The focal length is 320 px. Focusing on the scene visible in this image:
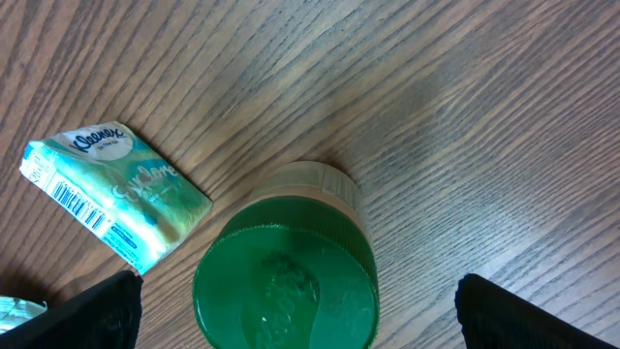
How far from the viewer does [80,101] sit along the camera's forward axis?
0.184 metres

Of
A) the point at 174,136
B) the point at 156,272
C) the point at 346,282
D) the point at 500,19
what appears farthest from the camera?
the point at 156,272

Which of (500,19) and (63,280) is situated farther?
(63,280)

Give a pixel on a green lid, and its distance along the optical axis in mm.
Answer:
[282,285], 101 mm

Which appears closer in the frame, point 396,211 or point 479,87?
point 479,87

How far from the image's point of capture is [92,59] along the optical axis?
0.176m

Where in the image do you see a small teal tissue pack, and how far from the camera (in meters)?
(117, 189), 0.145 meters

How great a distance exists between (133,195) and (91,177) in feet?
0.061

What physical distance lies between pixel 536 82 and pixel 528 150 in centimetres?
3.4

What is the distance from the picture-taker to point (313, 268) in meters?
0.098

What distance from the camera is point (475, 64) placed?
0.507ft

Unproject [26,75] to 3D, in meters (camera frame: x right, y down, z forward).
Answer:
(-0.165, -0.057, 0.183)

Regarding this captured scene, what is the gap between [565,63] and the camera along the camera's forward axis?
5.90 inches

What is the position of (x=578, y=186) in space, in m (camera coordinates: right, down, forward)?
(0.144, 0.007, 0.165)

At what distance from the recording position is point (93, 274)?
219 millimetres

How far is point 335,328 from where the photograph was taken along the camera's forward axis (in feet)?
0.341

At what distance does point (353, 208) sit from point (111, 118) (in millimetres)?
154

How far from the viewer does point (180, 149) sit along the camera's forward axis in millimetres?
185

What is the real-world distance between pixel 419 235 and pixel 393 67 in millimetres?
95
